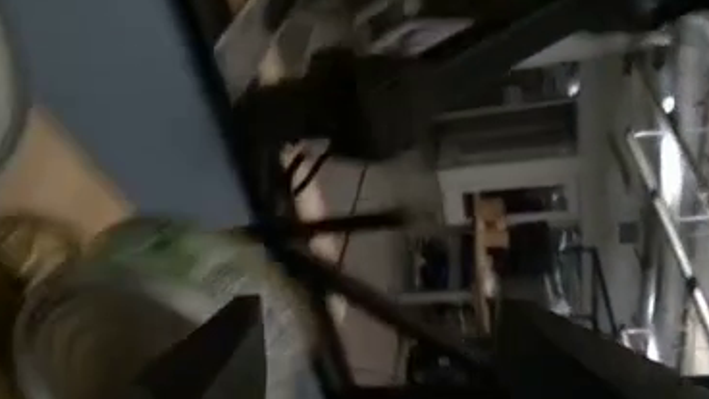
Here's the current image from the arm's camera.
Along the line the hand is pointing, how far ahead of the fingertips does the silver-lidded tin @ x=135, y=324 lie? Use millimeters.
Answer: Approx. 42 mm.
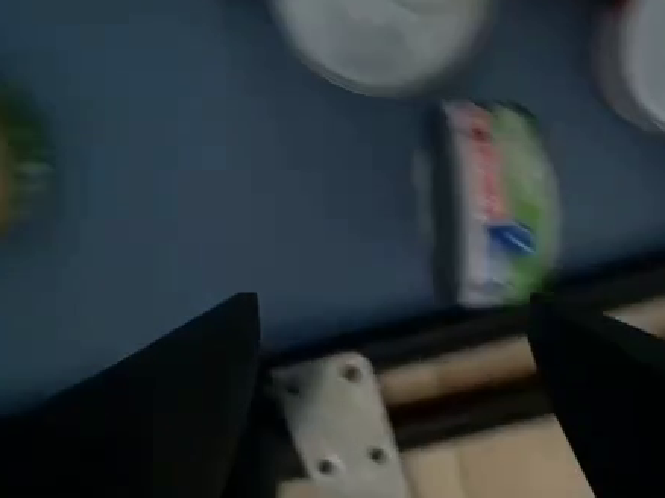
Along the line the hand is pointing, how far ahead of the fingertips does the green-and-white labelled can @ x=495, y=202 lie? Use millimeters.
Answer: Approx. 69 mm.
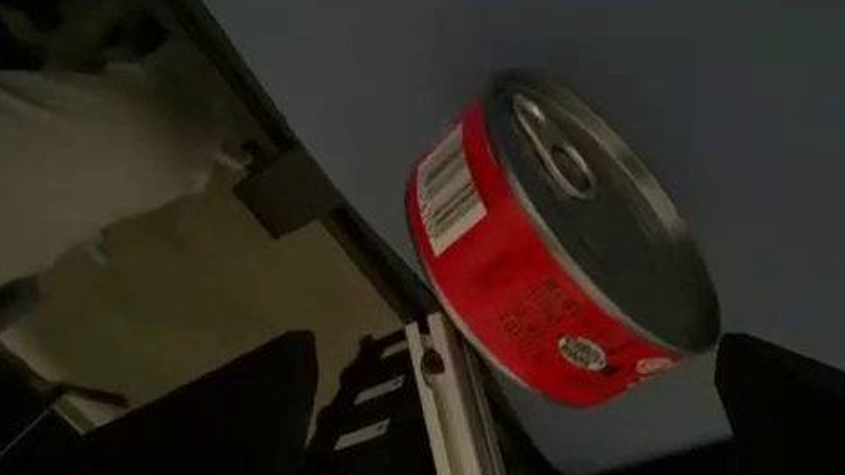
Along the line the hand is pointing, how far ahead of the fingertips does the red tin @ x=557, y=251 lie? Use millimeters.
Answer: Approx. 12 mm.
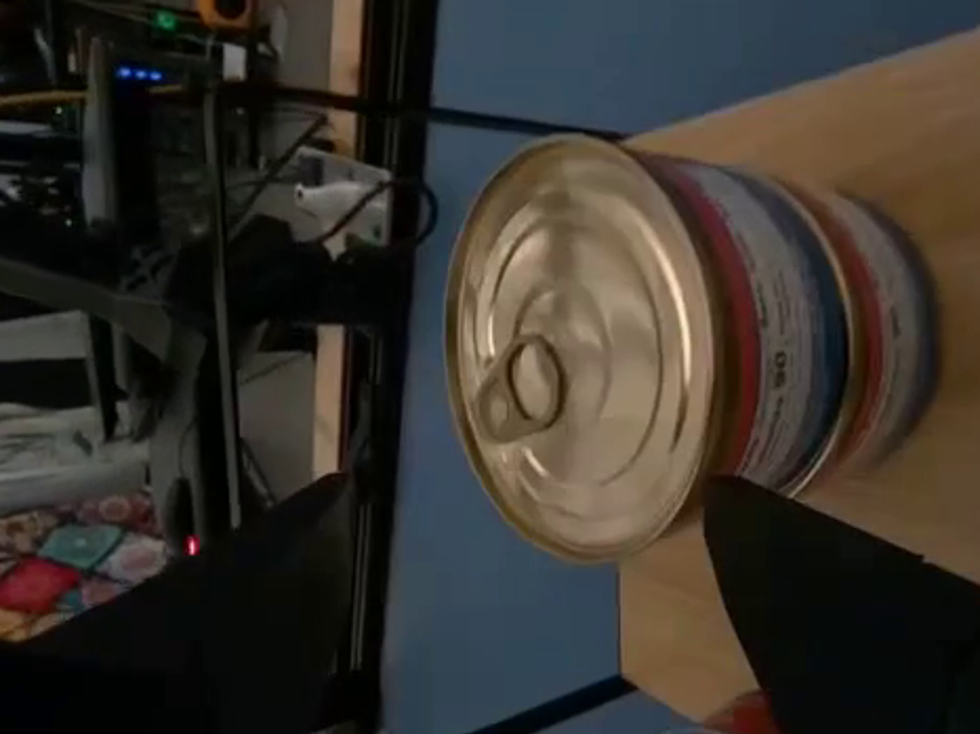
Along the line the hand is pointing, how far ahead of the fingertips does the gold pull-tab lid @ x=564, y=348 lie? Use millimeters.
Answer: Approx. 45 mm.
